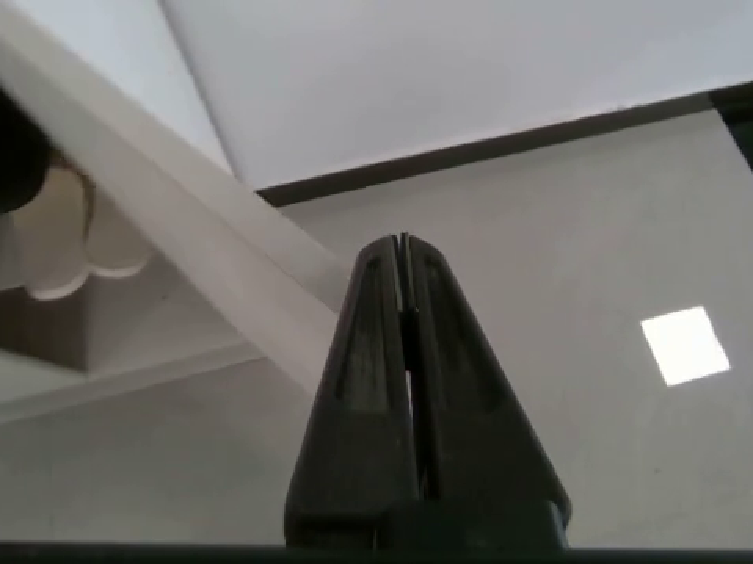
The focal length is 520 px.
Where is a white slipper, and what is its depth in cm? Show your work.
Position in the image: (49, 220)
Edges: (17, 241), (84, 226)
Apparent size = sqrt((84 - 17)^2 + (241 - 226)^2) = 69 px
True size: about 7.9 cm
Depth = focal length * true size / apparent size = 520 * 7.9 / 69 = 59.5 cm
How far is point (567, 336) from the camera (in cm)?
96.4
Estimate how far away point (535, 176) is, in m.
1.04
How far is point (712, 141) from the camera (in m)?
1.06
